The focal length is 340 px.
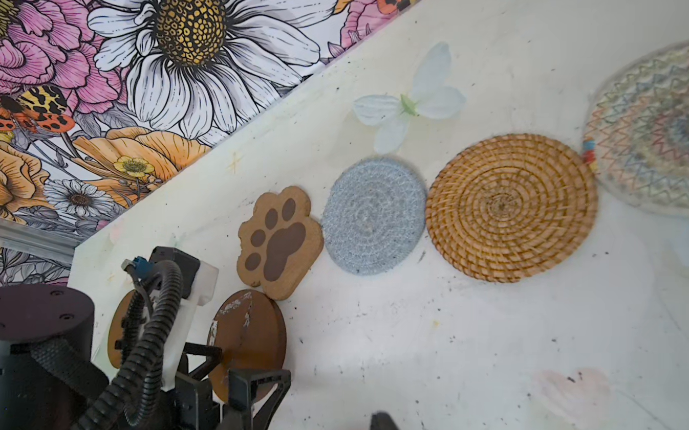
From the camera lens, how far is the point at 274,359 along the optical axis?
1.031 feet

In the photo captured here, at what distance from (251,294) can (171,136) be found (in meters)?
0.314

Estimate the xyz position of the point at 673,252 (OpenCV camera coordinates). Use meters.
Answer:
(0.182, 0.020, 0.215)

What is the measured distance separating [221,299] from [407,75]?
31.0 cm

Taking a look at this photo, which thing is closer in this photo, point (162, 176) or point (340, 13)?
point (340, 13)

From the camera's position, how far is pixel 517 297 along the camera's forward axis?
0.800 feet

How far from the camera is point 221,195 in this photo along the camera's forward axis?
0.469m

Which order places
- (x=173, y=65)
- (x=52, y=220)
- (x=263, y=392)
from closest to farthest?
(x=263, y=392), (x=173, y=65), (x=52, y=220)

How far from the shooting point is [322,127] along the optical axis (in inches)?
15.93

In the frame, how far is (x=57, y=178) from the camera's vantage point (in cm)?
56.4

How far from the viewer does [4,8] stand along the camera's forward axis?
341 millimetres

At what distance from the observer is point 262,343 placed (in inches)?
12.88

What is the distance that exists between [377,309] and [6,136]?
0.600 metres

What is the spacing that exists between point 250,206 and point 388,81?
210mm

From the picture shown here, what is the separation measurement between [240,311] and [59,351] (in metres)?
0.217

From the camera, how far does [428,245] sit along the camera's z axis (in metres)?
0.287

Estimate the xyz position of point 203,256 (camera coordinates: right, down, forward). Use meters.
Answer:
(-0.193, 0.054, 0.445)

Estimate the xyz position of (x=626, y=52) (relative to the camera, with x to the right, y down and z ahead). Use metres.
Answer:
(0.189, -0.103, 0.267)

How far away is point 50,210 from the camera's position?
640mm

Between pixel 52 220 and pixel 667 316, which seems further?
pixel 52 220

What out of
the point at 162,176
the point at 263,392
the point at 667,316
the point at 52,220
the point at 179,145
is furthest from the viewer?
the point at 52,220

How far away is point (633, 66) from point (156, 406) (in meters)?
0.382

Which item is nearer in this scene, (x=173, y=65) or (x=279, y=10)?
(x=279, y=10)
